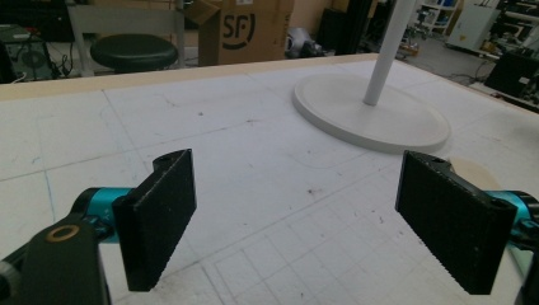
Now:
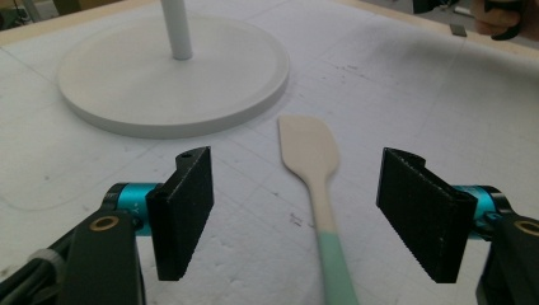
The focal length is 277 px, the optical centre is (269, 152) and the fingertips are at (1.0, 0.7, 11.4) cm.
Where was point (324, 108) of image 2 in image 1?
[480, 161]
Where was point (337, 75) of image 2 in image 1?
[484, 142]
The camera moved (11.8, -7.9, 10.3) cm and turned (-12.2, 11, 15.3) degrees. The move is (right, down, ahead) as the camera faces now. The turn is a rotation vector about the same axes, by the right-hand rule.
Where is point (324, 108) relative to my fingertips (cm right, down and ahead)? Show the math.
In image 1: (480, 161)
Lens distortion: small
With the camera's turn undone = (480, 161) rotated by (12.2, -11, -15.3) degrees = (400, 59)
Parallax in x = 400 - 324 = 76 px
Pixels from centre = 400 - 269 = 131 px
Depth = (focal length * move right - pixels from centre * move ahead) / parallax = (277 * 11.8 - 131 * 10.3) / 76 = (3268.6 - 1349.3) / 76 = 1919.3 / 76 = 25.3 cm
Right of the camera = (x - centre x) * depth / focal length = (324 - 269) * 25.3 / 277 = 5.0 cm
Down from the camera = (y - centre y) * depth / focal length = (108 - 152) * 25.3 / 277 = -4.0 cm
Offset = (right, down, depth) - fingertips = (5.0, -4.0, 25.3) - (1.0, 0.7, 11.4) = (4.0, -4.7, 13.9) cm
Between the fingers? no
